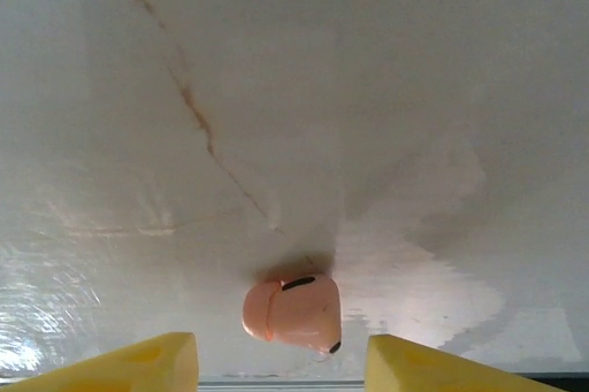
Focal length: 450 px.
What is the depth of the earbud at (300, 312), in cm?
10.1
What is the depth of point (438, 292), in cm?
11.0
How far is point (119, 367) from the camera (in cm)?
7.4
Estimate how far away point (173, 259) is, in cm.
9.7
